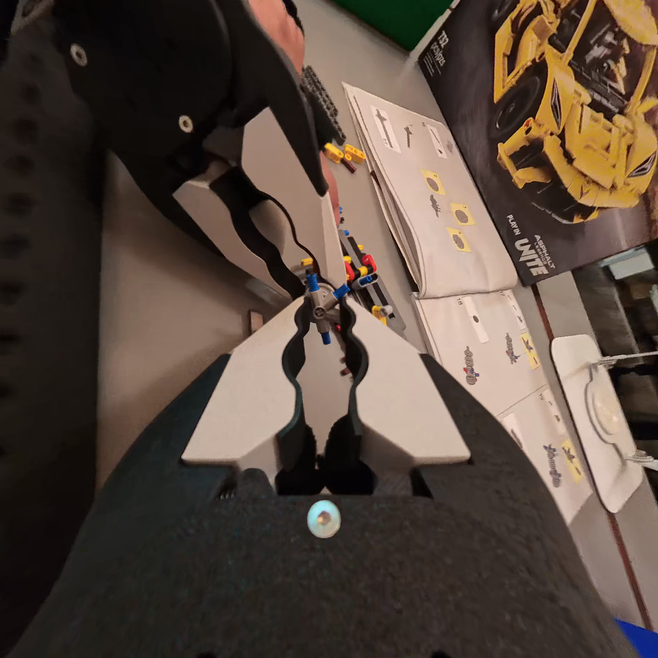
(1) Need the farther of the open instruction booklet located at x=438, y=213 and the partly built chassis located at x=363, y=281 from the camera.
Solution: Probably the open instruction booklet.
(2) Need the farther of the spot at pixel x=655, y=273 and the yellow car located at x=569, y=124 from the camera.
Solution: Probably the spot at pixel x=655, y=273.
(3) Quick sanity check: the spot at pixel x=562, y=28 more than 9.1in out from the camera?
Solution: yes
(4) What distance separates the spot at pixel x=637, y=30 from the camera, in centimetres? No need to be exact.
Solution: That's 26cm.
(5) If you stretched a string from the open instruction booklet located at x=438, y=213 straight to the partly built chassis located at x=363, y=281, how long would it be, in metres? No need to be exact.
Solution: It's about 0.18m.
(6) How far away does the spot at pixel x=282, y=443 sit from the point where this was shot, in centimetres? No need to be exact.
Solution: The depth is 7cm.
